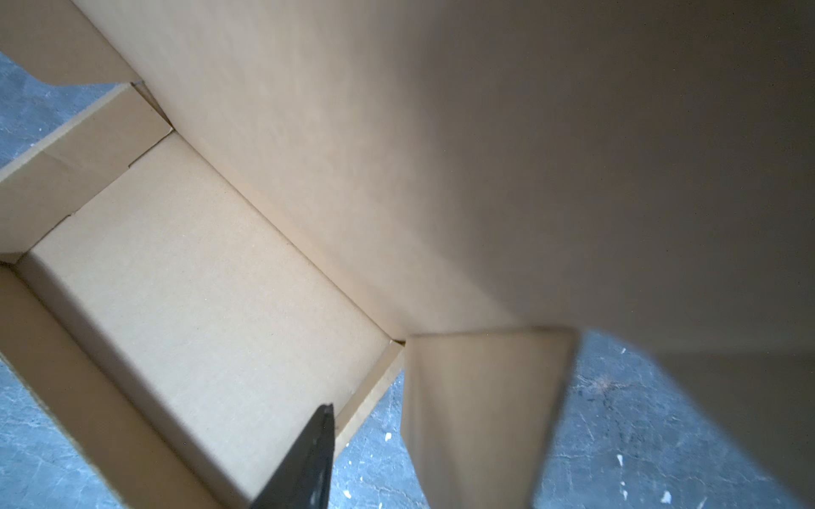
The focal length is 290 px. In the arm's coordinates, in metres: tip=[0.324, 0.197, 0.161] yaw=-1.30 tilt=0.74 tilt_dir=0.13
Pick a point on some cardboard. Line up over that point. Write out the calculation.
Cardboard: pixel (69, 166)
Where the gripper would land: (372, 373)
Gap right in the image ≈ -0.214 m
Gap up in the image ≈ 0.130 m
Image right, in the arm's axes = (cos(yaw), sin(yaw)) = (cos(-1.30), sin(-1.30)) = (0.267, -0.964)
Image up, in the arm's axes = (-sin(yaw), cos(yaw)) = (0.964, 0.267)
Move = gap right × image right + gap up × image up = -0.214 × (0.267, -0.964) + 0.130 × (0.964, 0.267) = (0.068, 0.241) m
New position = tip + move = (0.324, 0.197) + (0.068, 0.241) = (0.392, 0.438) m
Length of the move = √(0.068² + 0.241²) = 0.250 m
Already lined up (within 0.02 m)? 0.250 ≥ 0.02, so no
